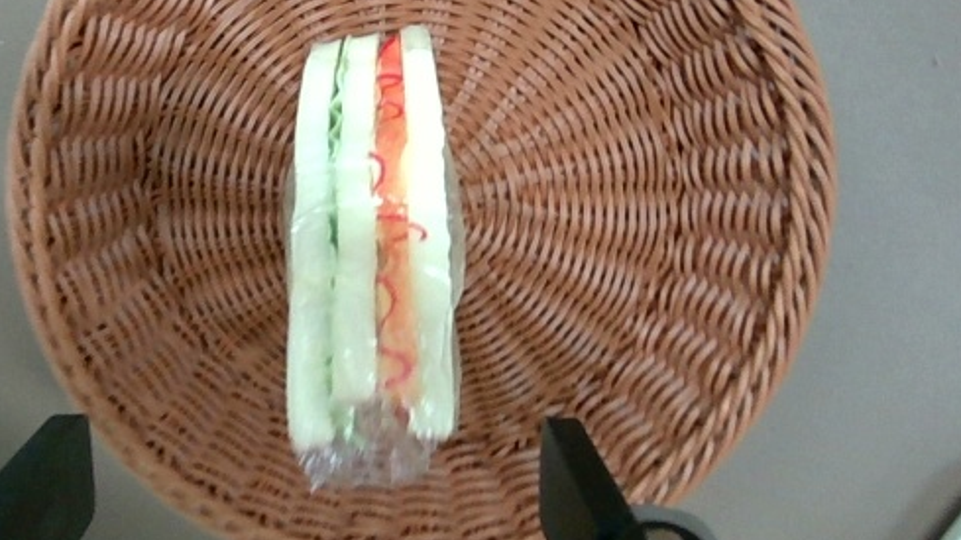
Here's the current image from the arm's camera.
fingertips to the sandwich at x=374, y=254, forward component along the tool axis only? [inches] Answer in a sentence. To be level with the sandwich at x=374, y=254, the gripper must still advance 2.6 inches.
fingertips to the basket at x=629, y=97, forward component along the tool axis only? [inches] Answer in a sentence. To be level with the basket at x=629, y=97, the gripper must still advance 5.9 inches.
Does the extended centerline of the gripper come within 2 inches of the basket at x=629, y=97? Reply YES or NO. NO
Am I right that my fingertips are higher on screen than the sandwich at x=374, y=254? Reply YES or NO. NO.
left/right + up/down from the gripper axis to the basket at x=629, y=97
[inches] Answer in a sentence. Aligning the claw with the basket at x=629, y=97 in the gripper frame takes 4.4 inches to the right and 2.5 inches up.
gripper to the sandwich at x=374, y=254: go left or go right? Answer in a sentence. In this image, the sandwich at x=374, y=254 sits on the gripper's right.
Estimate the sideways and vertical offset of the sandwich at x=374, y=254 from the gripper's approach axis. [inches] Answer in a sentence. The sideways and vertical offset from the gripper's axis to the sandwich at x=374, y=254 is 0.4 inches to the right and 0.8 inches up.
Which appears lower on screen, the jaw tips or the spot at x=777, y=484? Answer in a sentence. In the image, the spot at x=777, y=484 appears lower than the jaw tips.
